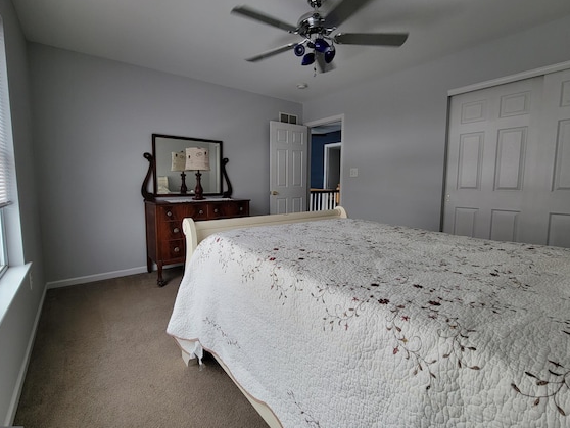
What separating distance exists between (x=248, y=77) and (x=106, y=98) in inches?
64.3

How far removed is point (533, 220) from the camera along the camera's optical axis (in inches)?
102

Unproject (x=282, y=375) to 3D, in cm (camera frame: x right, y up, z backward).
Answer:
(-1, -59, -101)

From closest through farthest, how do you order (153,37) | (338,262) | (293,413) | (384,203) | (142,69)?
(293,413)
(338,262)
(153,37)
(142,69)
(384,203)

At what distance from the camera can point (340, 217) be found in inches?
98.1

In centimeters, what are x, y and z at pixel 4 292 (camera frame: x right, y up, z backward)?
(-145, -41, -133)

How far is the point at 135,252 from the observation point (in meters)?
3.12

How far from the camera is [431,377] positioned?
0.63m

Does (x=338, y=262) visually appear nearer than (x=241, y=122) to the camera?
Yes

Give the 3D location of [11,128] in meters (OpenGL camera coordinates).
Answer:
(-1.77, 0.55, -1.63)

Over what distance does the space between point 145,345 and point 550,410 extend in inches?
78.6

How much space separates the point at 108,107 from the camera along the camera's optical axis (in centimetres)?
280

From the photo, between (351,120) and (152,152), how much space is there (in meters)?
2.69

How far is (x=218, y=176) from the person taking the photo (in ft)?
12.0

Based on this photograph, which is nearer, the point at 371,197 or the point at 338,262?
the point at 338,262

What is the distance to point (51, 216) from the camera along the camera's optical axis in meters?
2.60

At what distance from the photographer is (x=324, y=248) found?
1.34 meters

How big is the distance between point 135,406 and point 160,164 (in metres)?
2.50

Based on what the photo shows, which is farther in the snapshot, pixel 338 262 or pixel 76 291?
pixel 76 291

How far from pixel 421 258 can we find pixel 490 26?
2433mm

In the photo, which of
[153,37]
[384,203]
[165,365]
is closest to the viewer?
[165,365]

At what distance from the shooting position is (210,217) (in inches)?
124

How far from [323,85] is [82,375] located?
387 cm
